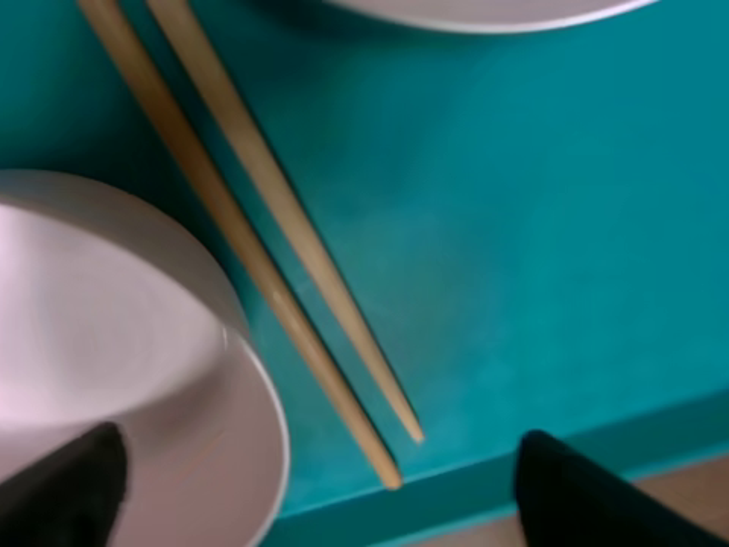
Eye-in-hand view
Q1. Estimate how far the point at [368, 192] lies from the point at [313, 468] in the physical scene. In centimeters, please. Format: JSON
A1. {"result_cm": 10.4}

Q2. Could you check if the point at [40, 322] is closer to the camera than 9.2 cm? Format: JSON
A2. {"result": false}

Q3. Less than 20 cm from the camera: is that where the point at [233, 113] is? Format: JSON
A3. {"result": true}

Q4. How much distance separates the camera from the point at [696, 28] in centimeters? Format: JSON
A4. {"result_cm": 12.6}

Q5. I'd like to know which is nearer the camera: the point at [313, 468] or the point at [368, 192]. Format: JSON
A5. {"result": "point at [368, 192]"}

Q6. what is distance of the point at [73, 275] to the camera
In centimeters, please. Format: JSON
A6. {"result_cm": 12.3}

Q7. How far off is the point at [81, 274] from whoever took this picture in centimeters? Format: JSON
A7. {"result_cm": 12.3}

